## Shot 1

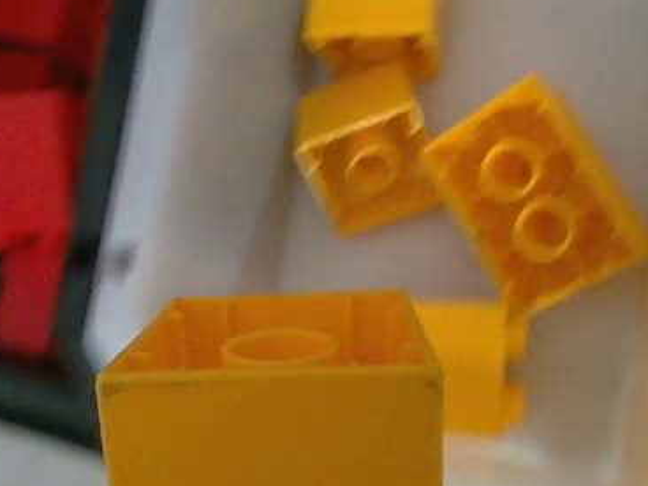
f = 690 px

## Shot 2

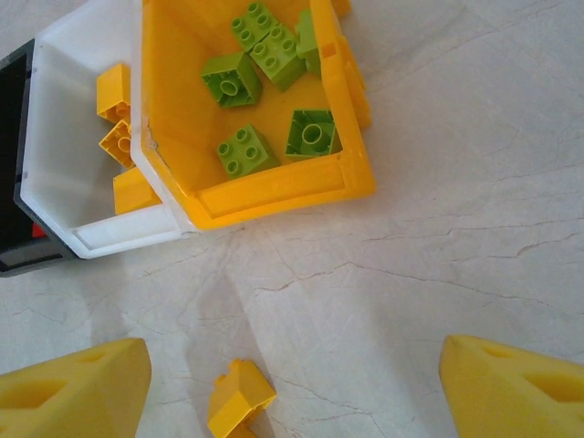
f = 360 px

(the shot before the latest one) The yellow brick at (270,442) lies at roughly 2.4 in from the camera.
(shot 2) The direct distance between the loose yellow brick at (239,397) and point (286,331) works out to 1.9 in.
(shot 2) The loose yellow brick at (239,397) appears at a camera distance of 8.1 in.
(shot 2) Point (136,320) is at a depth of 11.5 in.
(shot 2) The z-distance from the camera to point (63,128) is 11.2 in.
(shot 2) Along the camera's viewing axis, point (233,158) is 9.6 in out.
